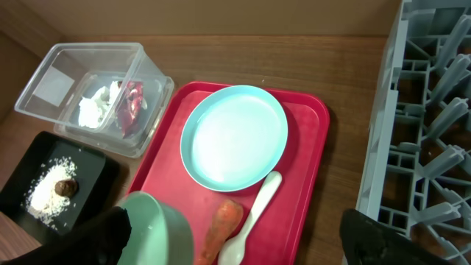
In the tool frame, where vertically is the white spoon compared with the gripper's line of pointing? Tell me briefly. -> A correction of 8.2 inches down.
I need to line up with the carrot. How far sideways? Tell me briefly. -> Estimate: 0.2 inches left.
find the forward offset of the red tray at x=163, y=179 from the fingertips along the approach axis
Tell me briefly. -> Still 10.9 inches.
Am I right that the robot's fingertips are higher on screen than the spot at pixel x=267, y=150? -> No.
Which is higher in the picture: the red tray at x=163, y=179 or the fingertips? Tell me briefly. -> The red tray at x=163, y=179 is higher in the picture.
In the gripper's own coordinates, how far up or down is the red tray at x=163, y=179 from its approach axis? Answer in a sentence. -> It's 7.1 inches down.
